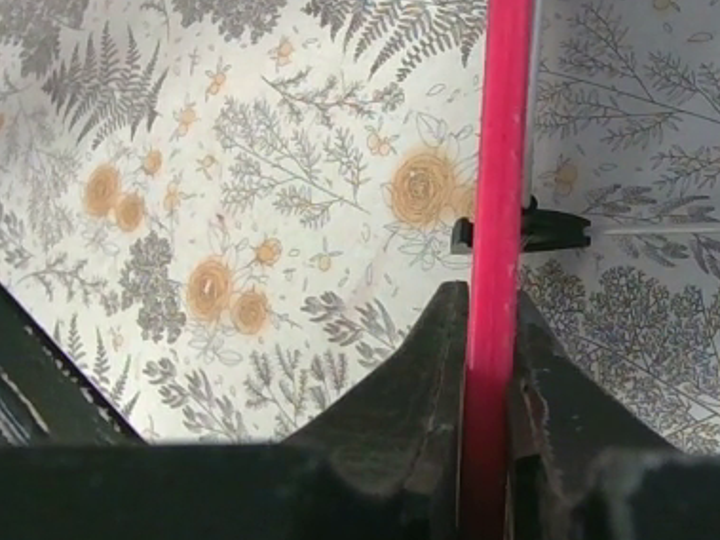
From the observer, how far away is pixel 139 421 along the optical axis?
577mm

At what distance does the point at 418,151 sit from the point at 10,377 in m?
0.39

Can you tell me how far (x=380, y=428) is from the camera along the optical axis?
8.6 centimetres

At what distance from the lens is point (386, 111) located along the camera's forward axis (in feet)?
1.58

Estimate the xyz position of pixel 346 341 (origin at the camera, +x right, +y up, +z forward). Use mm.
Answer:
(-6, -39, 476)

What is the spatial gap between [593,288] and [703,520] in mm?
369

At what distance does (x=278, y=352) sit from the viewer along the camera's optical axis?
50.8 centimetres

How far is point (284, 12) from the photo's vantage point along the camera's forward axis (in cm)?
54.7

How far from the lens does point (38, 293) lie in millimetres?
671

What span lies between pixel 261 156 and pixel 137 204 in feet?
0.39

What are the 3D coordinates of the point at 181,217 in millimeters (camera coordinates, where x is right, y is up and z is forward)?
(-117, 36, 580)

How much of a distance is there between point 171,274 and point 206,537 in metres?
0.56

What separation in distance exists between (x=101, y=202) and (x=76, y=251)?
0.04m

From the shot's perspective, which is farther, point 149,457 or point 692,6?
point 692,6

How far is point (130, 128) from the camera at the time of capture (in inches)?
24.85

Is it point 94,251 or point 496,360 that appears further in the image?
point 94,251

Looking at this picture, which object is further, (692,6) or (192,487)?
(692,6)

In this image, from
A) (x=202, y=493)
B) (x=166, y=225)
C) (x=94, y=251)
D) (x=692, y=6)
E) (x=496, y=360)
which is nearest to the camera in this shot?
(x=202, y=493)

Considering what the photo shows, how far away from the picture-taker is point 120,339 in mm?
601

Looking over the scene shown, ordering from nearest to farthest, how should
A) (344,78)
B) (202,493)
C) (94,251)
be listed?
1. (202,493)
2. (344,78)
3. (94,251)

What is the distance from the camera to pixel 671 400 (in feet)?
1.17

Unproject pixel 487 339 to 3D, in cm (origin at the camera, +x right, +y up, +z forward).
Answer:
(1.7, -0.9, 10.7)

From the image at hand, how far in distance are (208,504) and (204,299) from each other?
20.80 inches
